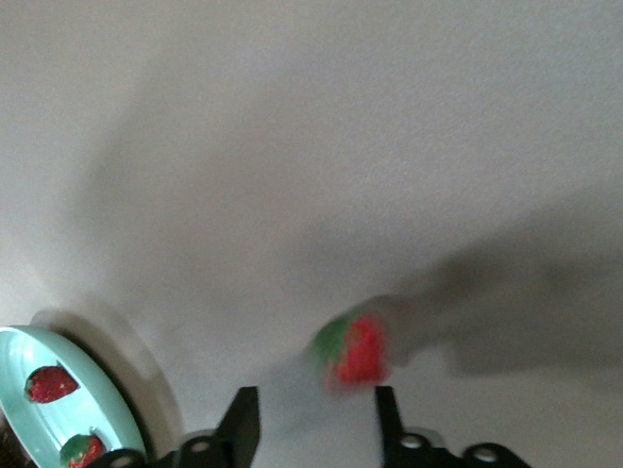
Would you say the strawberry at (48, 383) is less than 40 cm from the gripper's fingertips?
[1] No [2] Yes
[2] Yes
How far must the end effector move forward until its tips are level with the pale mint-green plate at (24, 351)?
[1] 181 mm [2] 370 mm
[1] 181 mm
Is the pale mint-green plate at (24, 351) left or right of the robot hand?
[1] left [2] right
[1] left
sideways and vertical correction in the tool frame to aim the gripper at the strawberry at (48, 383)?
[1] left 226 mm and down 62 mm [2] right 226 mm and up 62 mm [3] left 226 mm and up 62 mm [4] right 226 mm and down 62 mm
[1] left 226 mm and down 62 mm
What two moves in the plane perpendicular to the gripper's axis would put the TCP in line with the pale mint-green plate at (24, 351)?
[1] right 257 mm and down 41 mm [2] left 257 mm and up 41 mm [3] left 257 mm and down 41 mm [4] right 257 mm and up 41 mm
[3] left 257 mm and down 41 mm
